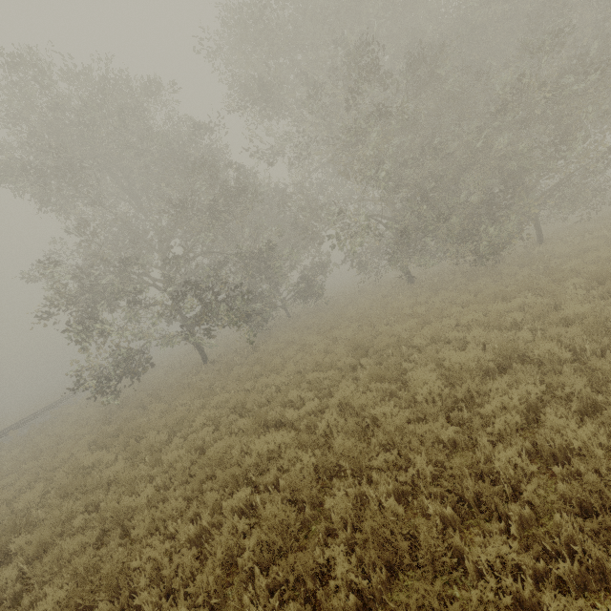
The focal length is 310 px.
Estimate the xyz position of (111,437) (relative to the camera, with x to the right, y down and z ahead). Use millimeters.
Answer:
(-7860, 5349, 12359)

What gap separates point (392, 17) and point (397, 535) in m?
20.9

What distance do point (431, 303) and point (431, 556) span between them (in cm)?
1131

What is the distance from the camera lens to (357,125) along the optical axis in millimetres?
12359

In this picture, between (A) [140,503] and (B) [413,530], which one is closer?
(B) [413,530]

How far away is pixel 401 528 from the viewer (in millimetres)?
3902

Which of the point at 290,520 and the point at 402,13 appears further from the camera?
the point at 402,13

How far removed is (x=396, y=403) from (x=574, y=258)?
1051 cm

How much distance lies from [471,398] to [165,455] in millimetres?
7879

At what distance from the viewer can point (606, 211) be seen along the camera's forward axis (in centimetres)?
1902

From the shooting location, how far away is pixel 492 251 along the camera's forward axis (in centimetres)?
1353

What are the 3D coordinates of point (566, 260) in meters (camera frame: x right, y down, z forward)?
(9.92, -1.72, 11.60)

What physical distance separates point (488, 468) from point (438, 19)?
1967 centimetres

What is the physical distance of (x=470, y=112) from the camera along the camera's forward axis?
14.2 metres

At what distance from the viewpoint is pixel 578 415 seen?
485 cm

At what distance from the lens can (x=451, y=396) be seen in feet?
20.1

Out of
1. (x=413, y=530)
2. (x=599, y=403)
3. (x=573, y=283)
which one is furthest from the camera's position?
(x=573, y=283)

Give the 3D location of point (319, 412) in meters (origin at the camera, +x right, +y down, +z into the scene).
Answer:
(0.33, 2.56, 7.27)

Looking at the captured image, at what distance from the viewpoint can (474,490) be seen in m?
3.95

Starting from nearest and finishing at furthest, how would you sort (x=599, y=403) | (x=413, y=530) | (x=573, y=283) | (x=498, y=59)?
1. (x=413, y=530)
2. (x=599, y=403)
3. (x=573, y=283)
4. (x=498, y=59)

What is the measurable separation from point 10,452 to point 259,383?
1453 centimetres

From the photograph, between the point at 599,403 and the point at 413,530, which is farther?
the point at 599,403

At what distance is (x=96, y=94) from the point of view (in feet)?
47.1
